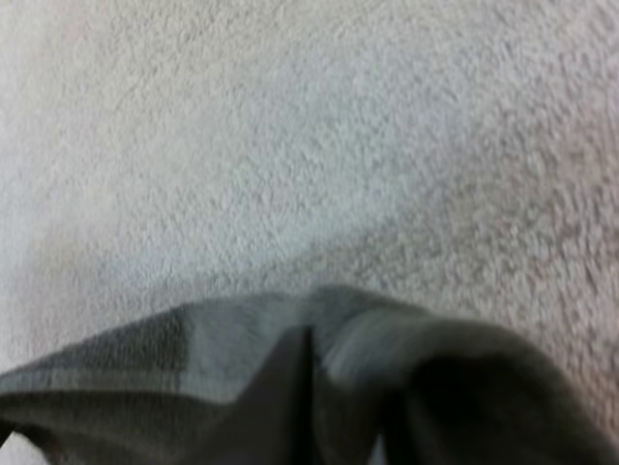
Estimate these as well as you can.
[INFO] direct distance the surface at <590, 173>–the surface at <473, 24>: 4.6 centimetres
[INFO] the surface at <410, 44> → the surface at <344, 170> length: 4.0 centimetres
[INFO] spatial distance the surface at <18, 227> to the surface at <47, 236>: 3.9 centimetres
